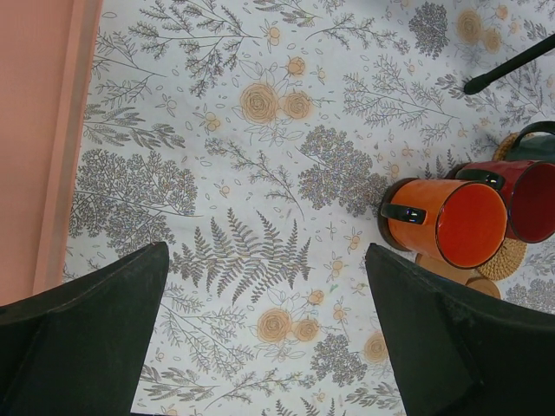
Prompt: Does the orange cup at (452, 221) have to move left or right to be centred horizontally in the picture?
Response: left

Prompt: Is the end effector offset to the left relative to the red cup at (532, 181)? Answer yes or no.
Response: yes

